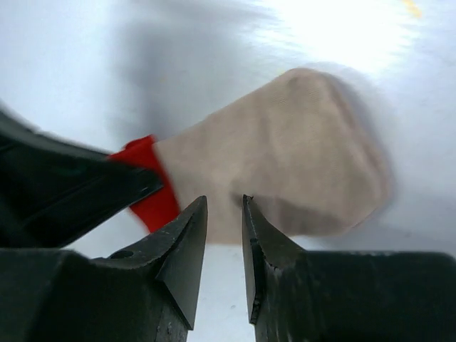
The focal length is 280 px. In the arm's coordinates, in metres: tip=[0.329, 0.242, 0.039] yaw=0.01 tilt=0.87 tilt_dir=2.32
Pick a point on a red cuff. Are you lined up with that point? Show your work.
Red cuff: pixel (159, 208)
Going straight down, the gripper lands at: (252, 190)
Offset right in the picture ≈ -0.062 m
Offset up in the picture ≈ -0.020 m
Picture right, in the arm's axes = (cos(yaw), sin(yaw)) = (cos(0.01), sin(0.01)) = (1.000, 0.010)
Picture up, in the arm's axes = (-sin(yaw), cos(yaw)) = (-0.010, 1.000)
Move = offset right · picture right + offset up · picture up = -0.062 · (1.000, 0.010) + (-0.020) · (-0.010, 1.000) = (-0.062, -0.021) m
New position = tip + move = (0.329, 0.242) + (-0.062, -0.021) = (0.267, 0.221) m
Distance to move = √((-0.062)² + (-0.021)²) = 0.065 m
Lined up (within 0.02 m)? 0.065 ≥ 0.02, so no
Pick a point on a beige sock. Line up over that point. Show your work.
Beige sock: pixel (288, 145)
Going straight down, the gripper lands at: (252, 190)
Offset right in the picture ≈ 0.022 m
Offset up in the picture ≈ 0.030 m
Picture right, in the arm's axes = (cos(yaw), sin(yaw)) = (cos(0.01), sin(0.01)) = (1.000, 0.010)
Picture up, in the arm's axes = (-sin(yaw), cos(yaw)) = (-0.010, 1.000)
Move = offset right · picture right + offset up · picture up = 0.022 · (1.000, 0.010) + 0.030 · (-0.010, 1.000) = (0.022, 0.030) m
New position = tip + move = (0.329, 0.242) + (0.022, 0.030) = (0.351, 0.272) m
Distance to move = √(0.022² + 0.030²) = 0.037 m
Lined up before moving (within 0.02 m)? 0.037 ≥ 0.02, so no
